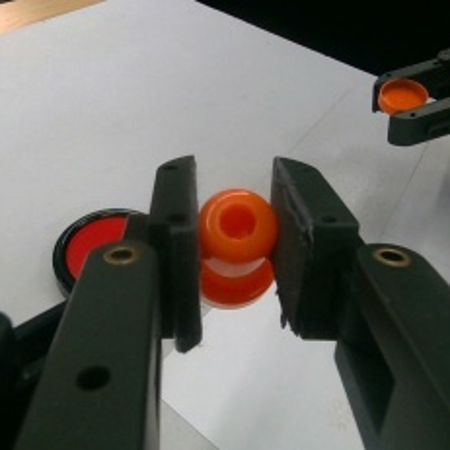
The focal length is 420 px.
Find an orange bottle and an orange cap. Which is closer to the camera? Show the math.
Orange bottle: at (236, 246), depth ≈ 9.7 cm
Orange cap: at (404, 94), depth ≈ 25.3 cm
Depths: 9.7 < 25.3
Answer: orange bottle
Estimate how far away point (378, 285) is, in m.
0.065
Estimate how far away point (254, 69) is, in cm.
43.4
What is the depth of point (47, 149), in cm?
29.6
